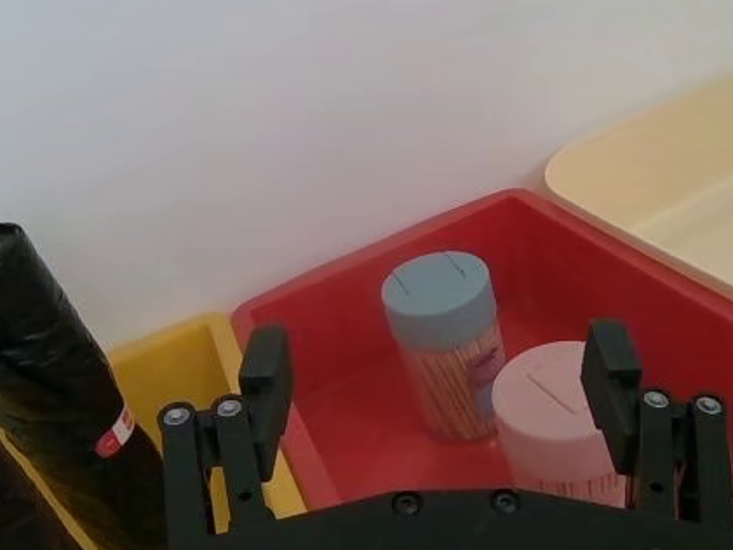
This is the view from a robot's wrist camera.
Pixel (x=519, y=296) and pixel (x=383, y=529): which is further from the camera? Pixel (x=519, y=296)
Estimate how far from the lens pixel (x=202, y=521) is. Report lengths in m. 0.128m
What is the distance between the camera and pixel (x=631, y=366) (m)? 0.153m
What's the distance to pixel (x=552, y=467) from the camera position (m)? 0.222m
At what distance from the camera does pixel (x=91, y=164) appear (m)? 0.321m
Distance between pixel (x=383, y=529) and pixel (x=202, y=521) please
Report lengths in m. 0.038m
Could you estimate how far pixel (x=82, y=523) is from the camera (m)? 0.297m
